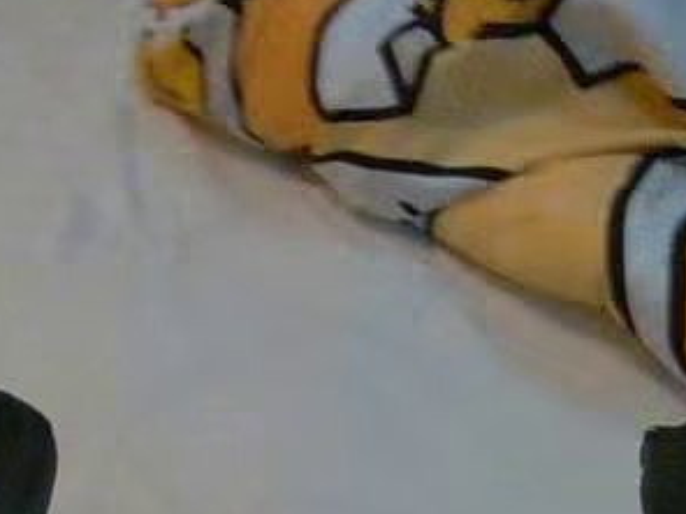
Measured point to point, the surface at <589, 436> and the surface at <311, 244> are 6.1 in apart.
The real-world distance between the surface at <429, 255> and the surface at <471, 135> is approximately 2.1 in.
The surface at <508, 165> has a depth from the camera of 14.9 in.
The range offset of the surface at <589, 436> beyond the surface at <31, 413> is 8.9 in.
